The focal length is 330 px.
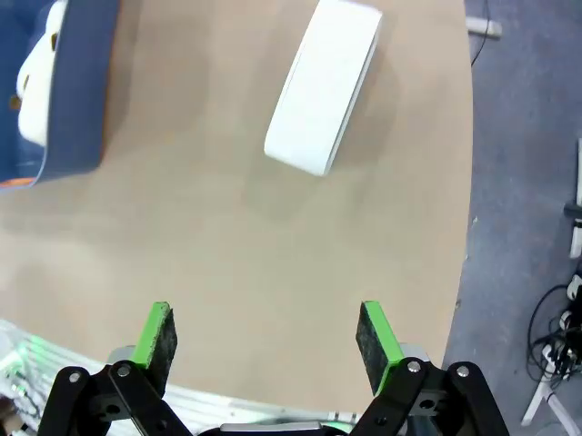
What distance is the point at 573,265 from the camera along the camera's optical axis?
94.2cm

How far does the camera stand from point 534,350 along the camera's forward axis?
101.4 centimetres

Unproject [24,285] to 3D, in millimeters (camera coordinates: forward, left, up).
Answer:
(407, 440, -101)

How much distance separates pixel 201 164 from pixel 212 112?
5.3cm

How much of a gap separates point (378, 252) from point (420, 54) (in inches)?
7.51

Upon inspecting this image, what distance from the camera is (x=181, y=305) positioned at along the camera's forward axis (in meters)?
0.346

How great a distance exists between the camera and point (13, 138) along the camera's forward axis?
0.337 m

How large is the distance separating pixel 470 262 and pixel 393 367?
1129mm

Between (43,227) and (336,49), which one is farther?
(43,227)

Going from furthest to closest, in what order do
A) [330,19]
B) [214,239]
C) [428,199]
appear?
1. [214,239]
2. [428,199]
3. [330,19]

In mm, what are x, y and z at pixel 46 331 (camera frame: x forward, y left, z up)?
(409, 397, -173)

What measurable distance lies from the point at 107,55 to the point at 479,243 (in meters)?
1.163

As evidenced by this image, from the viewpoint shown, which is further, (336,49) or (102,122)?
(102,122)

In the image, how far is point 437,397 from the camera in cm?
8.5

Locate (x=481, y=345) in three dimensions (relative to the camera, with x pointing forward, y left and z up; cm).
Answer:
(107.0, -73.7, -47.0)

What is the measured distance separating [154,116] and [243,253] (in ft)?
0.571

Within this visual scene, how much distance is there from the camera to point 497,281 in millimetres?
1027

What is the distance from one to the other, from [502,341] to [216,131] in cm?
128.5

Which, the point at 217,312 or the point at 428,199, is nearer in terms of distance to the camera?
the point at 428,199

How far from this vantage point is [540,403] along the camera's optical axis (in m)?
1.024

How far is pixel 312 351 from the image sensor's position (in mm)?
326

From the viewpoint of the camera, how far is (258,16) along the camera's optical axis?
0.279 m

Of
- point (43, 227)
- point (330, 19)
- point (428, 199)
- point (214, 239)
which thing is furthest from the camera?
point (43, 227)
